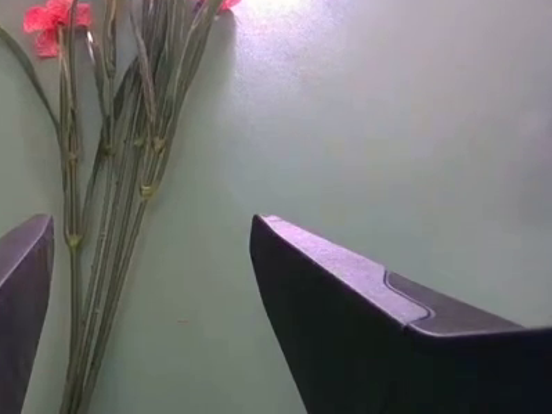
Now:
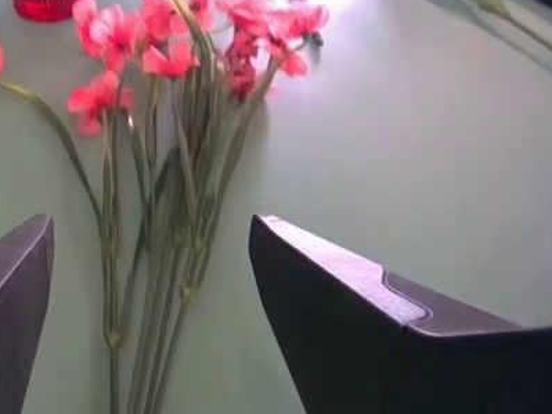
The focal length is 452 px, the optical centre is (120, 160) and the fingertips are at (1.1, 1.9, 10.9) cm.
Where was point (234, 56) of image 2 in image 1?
out of view
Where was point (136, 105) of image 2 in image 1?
[93, 20]
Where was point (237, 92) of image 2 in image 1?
out of view
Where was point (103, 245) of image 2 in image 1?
[62, 156]
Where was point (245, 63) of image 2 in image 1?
out of view
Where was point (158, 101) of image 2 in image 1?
[116, 15]
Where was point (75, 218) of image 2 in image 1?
[36, 138]
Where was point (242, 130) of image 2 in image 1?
[202, 34]
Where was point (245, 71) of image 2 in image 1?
out of view
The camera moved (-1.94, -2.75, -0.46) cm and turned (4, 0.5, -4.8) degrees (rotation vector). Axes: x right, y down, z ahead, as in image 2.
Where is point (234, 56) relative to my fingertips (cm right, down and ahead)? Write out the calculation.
Same point in image 1: out of view, so can't triangulate
Estimated depth ≈ 25.5 cm
Right of the camera = (x - centre x) * depth / focal length = (234 - 120) * 25.5 / 452 = 6.4 cm
Down from the camera = (y - centre y) * depth / focal length = (56 - 160) * 25.5 / 452 = -5.9 cm
From the fingertips = (right, down, depth) - fingertips = (6.4, -5.9, 25.5) - (1.1, 1.9, 10.9) = (5.3, -7.8, 14.6) cm
Between the fingers? no
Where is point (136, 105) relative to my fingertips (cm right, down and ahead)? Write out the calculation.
Same point in image 1: (93, 20)
Lens distortion: small
Without the rotation = (93, 20) rotated by (-4, -0.5, 4.8) degrees = (100, 52)
Disparity in y = 52 - 105 = -53 px
Pixels from centre = 52 - 160 = -108 px
Depth = (focal length * move down - pixels from centre * move ahead) / disparity = (452 * (-2.75) - (-108) * (-0.46)) / (-53) = (-1243 - 49.68) / (-53) = -1292.68 / (-53) = 24.4 cm
Right of the camera = (x - centre x) * depth / focal length = (136 - 120) * 24.4 / 452 = 0.9 cm
Down from the camera = (y - centre y) * depth / focal length = (105 - 160) * 24.4 / 452 = -3.0 cm
From the fingertips = (right, down, depth) - fingertips = (0.9, -3.0, 24.4) - (1.1, 1.9, 10.9) = (-0.2, -4.9, 13.5) cm
Between the fingers? no
